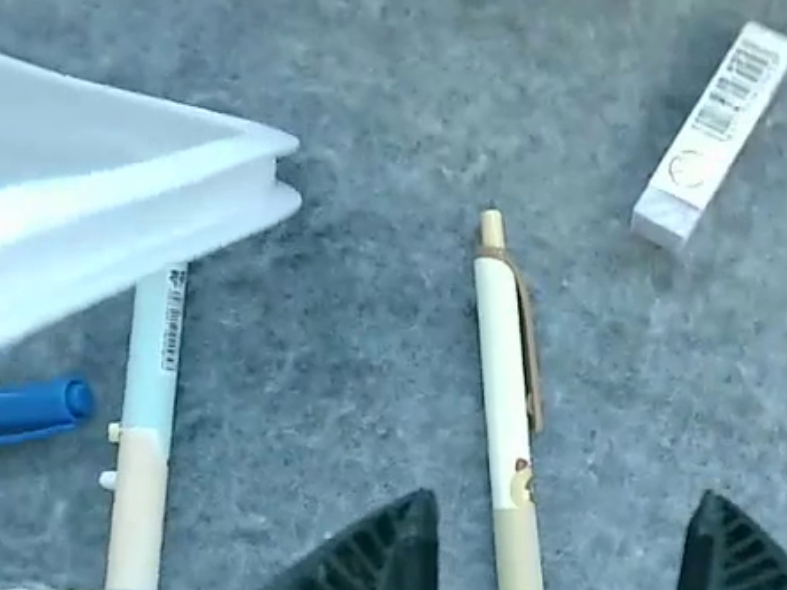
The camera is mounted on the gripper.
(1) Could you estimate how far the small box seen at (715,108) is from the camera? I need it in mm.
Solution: Looks like 198 mm.
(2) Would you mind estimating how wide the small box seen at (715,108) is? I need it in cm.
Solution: About 1.5 cm.
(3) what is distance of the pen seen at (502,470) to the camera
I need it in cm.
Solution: Approximately 19.6 cm.
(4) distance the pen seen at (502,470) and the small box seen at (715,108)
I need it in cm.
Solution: Just about 10.4 cm.
